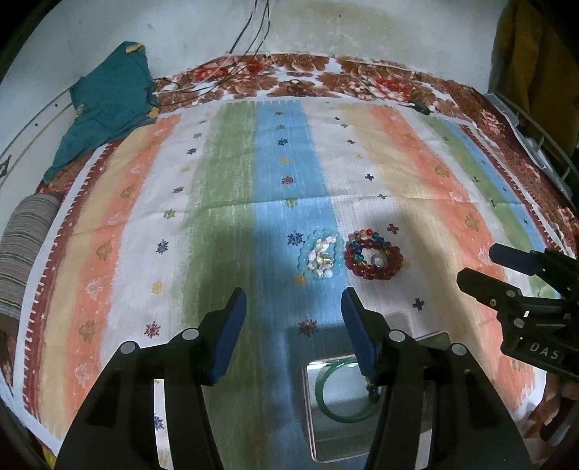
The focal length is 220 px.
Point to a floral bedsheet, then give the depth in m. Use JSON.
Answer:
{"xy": [347, 75], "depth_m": 0.627}

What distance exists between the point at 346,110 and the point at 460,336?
56.8cm

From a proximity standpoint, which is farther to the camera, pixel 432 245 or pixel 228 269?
pixel 432 245

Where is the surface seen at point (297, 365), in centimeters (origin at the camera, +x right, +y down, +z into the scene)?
(0.4, 13.2, 20.5)

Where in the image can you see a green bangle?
(340,394)

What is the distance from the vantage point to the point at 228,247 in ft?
0.923

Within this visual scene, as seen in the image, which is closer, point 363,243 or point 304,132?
point 363,243

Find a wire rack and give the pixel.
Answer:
(535, 138)

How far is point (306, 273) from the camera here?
0.266 m

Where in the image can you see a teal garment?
[104, 104]

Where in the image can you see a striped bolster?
(21,253)

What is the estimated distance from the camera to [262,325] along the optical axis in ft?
0.748

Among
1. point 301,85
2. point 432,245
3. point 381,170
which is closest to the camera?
point 432,245

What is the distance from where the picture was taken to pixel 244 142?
0.415 meters

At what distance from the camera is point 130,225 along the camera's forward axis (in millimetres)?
293

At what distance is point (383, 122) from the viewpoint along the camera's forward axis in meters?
0.492

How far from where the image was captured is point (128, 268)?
253 millimetres

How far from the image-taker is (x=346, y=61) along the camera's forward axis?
0.636 meters

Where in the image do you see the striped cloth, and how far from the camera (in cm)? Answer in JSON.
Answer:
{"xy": [231, 202], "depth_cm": 32.4}

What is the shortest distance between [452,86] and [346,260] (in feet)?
3.465

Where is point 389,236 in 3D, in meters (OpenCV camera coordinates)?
(0.136, -0.003, 0.294)

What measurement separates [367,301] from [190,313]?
208mm

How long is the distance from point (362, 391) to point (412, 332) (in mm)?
92
